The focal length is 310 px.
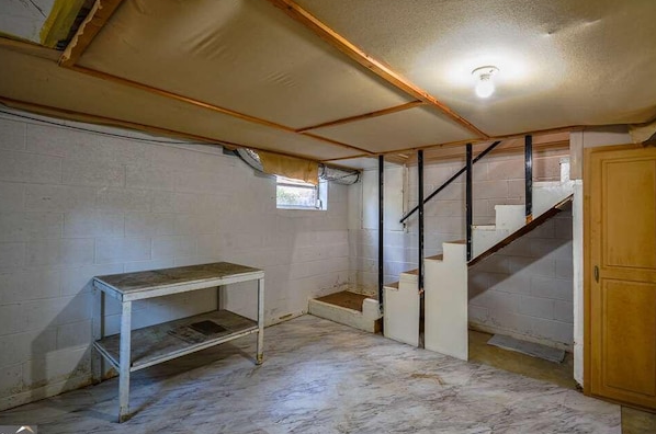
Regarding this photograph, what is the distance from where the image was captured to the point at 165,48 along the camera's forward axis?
4.51ft

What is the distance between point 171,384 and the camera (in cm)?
248

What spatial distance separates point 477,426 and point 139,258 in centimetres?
287

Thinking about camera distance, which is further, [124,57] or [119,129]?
[119,129]

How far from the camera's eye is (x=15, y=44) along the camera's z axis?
4.29 feet

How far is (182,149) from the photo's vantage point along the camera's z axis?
9.77ft

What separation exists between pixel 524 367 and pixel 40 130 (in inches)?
173

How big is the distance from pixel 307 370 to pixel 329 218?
228cm

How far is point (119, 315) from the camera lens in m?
2.61

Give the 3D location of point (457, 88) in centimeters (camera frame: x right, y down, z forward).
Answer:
(73, -73, 180)

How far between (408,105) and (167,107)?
5.36ft

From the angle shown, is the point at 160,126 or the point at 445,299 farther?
the point at 445,299

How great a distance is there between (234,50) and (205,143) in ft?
6.20

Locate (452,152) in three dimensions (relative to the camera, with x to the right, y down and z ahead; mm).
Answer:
(1511, -782, 3872)

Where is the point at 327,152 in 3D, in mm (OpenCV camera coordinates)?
(-12, -735, 3598)

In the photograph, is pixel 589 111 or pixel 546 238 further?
pixel 546 238

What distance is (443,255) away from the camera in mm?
3116

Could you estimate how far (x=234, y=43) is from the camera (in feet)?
4.34

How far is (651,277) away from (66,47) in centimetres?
371

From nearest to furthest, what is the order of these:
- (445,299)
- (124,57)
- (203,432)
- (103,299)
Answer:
(124,57), (203,432), (103,299), (445,299)

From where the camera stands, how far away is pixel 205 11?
1124mm

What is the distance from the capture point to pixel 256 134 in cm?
282

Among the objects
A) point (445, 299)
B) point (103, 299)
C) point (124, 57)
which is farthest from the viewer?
point (445, 299)
